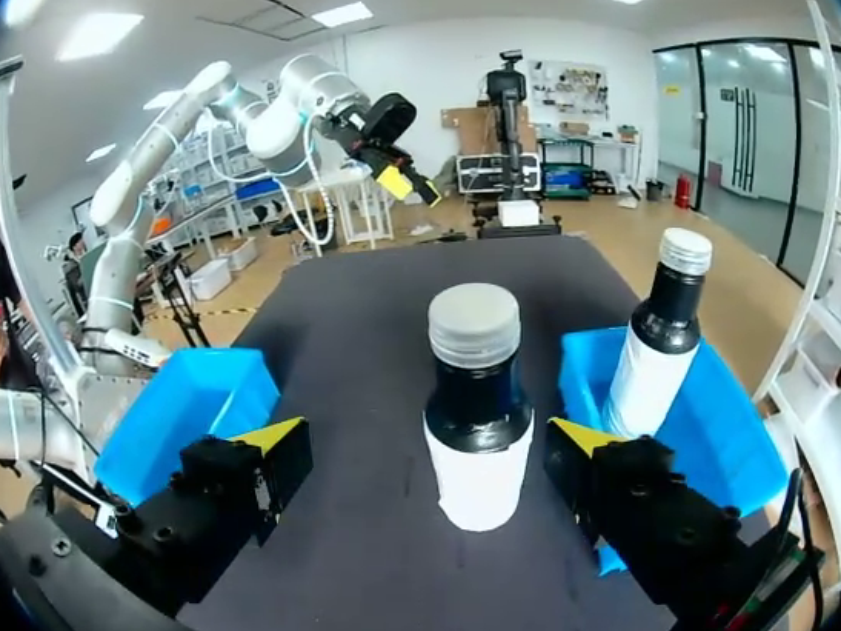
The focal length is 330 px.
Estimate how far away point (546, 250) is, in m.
0.645
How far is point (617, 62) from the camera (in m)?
3.007
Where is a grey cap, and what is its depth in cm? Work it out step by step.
Position in the image: (475, 319)
Edges: (429, 326), (520, 326)
Apparent size = 520 − 429 = 91 px
Real size ≈ 3.8 cm
Distance = focal length × real size ÷ apparent size = 330 × 3.8 ÷ 91 = 13.8 cm
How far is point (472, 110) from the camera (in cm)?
343.5
